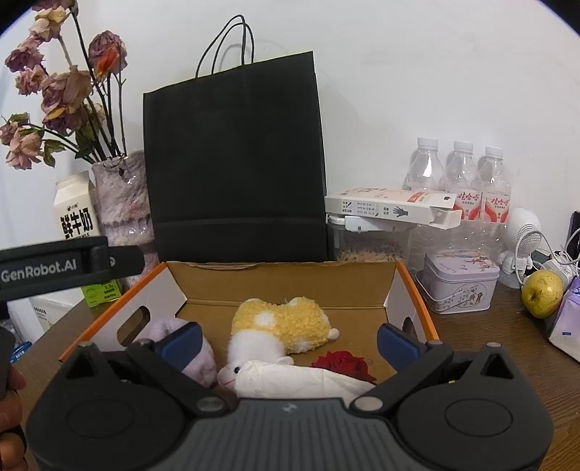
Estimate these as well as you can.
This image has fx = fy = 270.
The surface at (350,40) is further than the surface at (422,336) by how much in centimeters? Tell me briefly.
9.4 cm farther.
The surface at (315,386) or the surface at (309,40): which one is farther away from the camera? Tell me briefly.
The surface at (309,40).
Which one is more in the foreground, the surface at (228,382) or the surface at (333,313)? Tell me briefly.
The surface at (228,382) is closest.
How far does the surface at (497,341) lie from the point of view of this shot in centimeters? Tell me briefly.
I'd say 24.9 cm.
